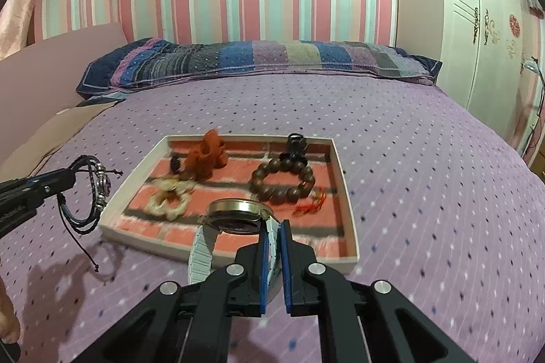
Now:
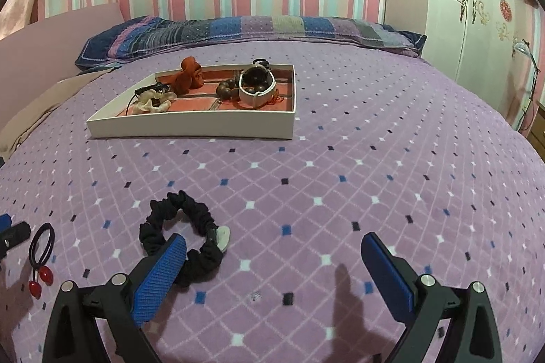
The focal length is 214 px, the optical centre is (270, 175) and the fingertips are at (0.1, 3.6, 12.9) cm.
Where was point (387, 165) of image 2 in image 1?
[433, 293]
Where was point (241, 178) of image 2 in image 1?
[308, 340]
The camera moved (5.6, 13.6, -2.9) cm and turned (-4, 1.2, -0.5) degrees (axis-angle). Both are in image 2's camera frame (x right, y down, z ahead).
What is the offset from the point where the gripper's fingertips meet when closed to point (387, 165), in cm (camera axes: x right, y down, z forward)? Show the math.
Same point in image 1: (433, 293)
Lens distortion: too large to triangulate
Estimated depth ≈ 20.7 cm
Right of the camera ≈ 12.6 cm
Down from the camera ≈ -1.1 cm
Offset = (right, down, depth) - fingertips = (12.6, -1.1, 20.7) - (0.1, 3.6, 12.9) = (12.5, -4.7, 7.8) cm
Between the fingers? no
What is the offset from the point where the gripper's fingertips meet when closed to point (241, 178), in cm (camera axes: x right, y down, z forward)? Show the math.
Same point in image 1: (308, 340)
Lens distortion: too large to triangulate
Estimated depth ≈ 19.2 cm
Right of the camera = (x - centre x) · depth / focal length = (241 - 270) · 19.2 / 214 = -2.6 cm
Down from the camera = (y - centre y) · depth / focal length = (178 - 175) · 19.2 / 214 = 0.3 cm
Offset = (right, down, depth) - fingertips = (-2.6, 0.3, 19.2) - (0.1, 3.6, 12.9) = (-2.7, -3.3, 6.3) cm
Between the fingers? no
